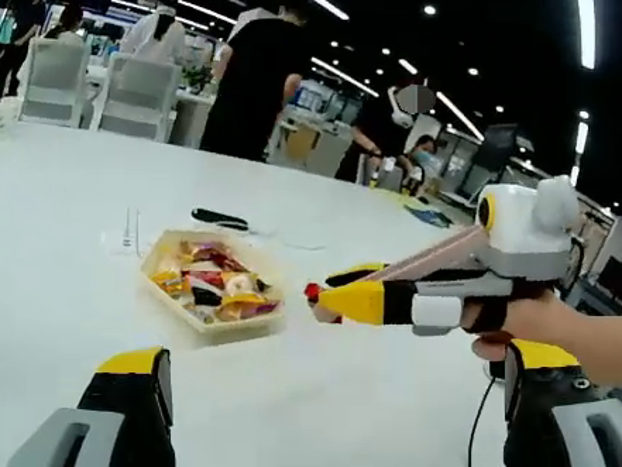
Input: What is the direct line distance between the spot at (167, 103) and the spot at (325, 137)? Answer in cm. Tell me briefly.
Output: 340.0 cm or so.
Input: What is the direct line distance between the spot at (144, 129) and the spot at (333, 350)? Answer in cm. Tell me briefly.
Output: 169.7 cm or so.
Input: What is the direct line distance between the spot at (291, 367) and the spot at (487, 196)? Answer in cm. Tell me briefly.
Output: 28.0 cm or so.
